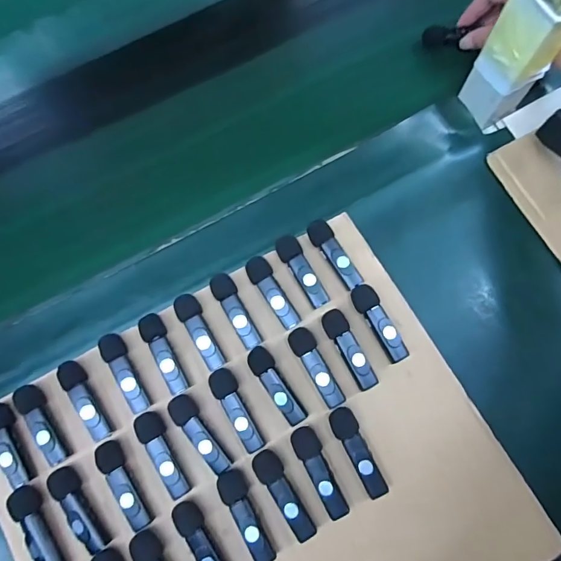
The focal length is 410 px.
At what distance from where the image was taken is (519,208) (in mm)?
373

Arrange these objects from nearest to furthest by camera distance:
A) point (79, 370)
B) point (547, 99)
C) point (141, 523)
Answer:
point (141, 523) → point (79, 370) → point (547, 99)

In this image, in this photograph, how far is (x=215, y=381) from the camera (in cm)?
30.9

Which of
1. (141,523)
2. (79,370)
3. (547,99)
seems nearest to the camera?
(141,523)

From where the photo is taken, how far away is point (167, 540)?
292 mm

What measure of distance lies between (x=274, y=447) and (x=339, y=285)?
137 mm

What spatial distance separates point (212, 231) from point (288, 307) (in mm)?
116

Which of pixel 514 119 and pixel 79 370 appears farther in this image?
pixel 514 119

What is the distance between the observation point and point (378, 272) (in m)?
0.336

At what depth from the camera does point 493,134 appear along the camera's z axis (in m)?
0.392

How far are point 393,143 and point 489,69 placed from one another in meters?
0.096

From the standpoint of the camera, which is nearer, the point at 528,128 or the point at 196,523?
the point at 196,523

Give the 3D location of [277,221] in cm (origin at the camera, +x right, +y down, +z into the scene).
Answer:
(-0.3, -5.6, 38.6)

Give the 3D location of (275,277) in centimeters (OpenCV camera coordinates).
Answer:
(-0.4, -0.2, 34.1)

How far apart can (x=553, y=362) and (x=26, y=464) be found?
17.42 inches

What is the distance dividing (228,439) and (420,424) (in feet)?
0.486

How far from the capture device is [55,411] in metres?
0.318

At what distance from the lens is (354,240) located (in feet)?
1.128

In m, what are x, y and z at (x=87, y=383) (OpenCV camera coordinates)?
(-0.150, 0.080, 0.315)

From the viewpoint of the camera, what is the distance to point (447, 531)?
28.6 centimetres

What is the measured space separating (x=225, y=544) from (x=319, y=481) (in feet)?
0.272

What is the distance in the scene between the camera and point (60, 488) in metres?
0.293

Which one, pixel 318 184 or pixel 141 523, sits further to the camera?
pixel 318 184
